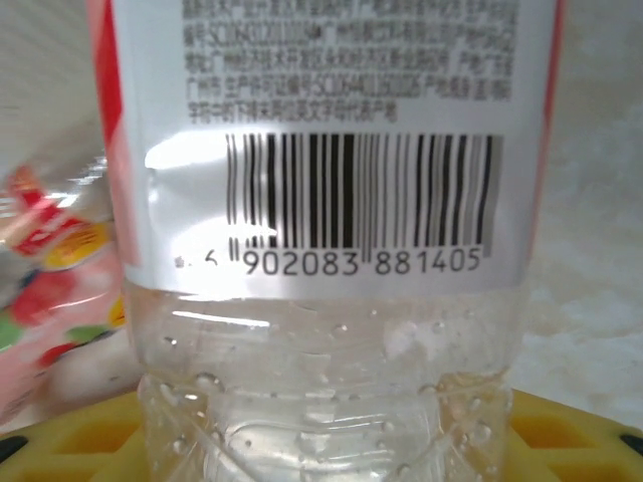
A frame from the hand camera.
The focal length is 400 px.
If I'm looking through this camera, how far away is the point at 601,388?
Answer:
23.9 centimetres
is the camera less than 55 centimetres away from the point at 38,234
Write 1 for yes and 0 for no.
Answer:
1
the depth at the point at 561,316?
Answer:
24.5 centimetres
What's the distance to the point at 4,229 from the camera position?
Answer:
24.1 centimetres
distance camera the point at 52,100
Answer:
24.7 centimetres
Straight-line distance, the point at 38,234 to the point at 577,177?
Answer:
34.1 centimetres
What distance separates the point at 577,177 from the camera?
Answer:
25.0 centimetres
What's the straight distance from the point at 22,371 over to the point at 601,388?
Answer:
35.4 centimetres
